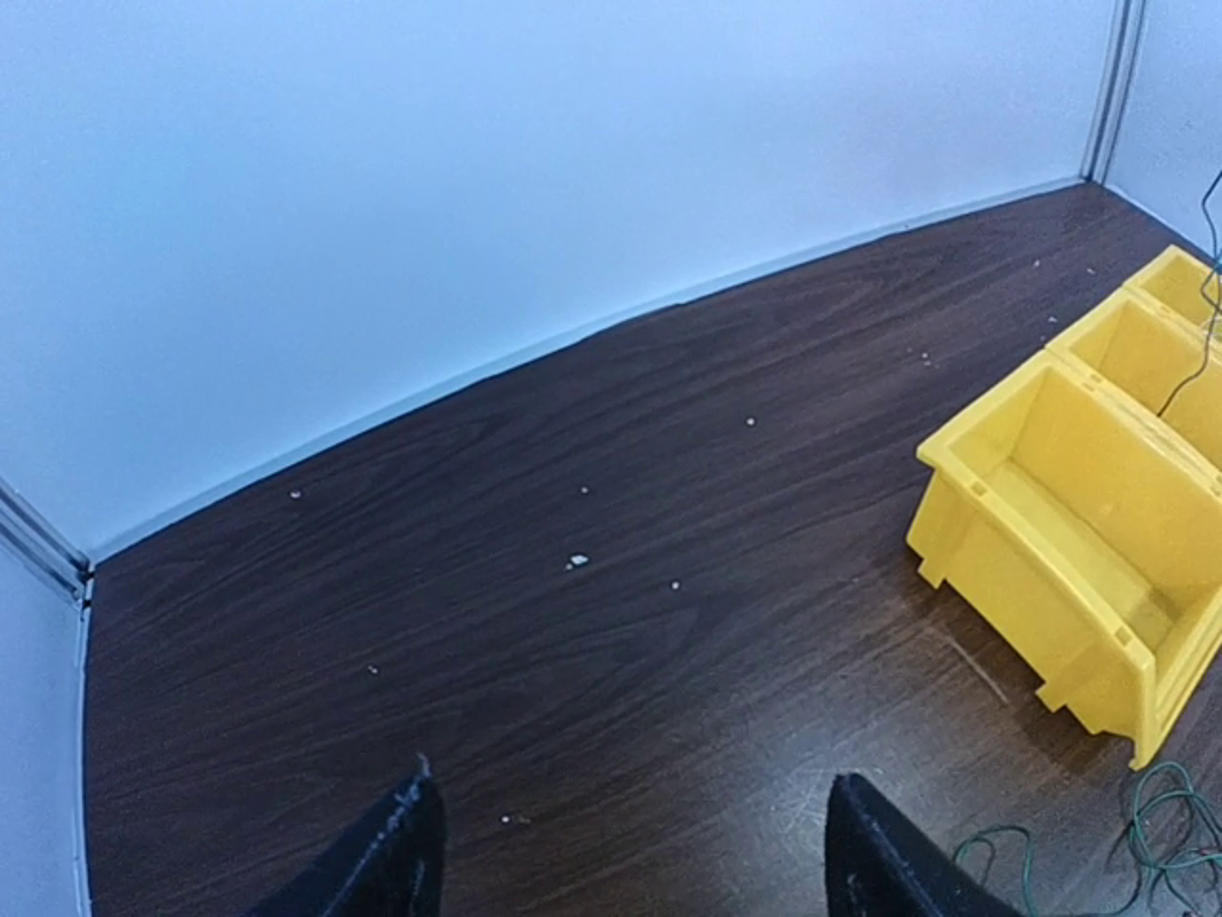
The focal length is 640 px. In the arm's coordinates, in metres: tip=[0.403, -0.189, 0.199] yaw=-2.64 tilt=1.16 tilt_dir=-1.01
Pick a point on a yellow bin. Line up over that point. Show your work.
Yellow bin: pixel (1072, 511)
Going straight down, the gripper lands at: (692, 896)
Error right in the image ≈ 0.235 m
Error up in the image ≈ 0.175 m
Image right, in the arm's axes = (cos(yaw), sin(yaw)) = (cos(-2.64), sin(-2.64)) = (-0.877, -0.481)
Image up, in the arm's axes = (-sin(yaw), cos(yaw)) = (0.481, -0.877)
Move = error right * image right + error up * image up = 0.235 * (-0.877, -0.481) + 0.175 * (0.481, -0.877) = (-0.122, -0.267) m
Goal = tip + move = (0.403, -0.189) + (-0.122, -0.267) = (0.281, -0.456) m
Distance to move = sqrt((-0.122)^2 + (-0.267)^2) = 0.294 m
Lined up before moving (within 0.02 m)? 0.294 >= 0.02, so no
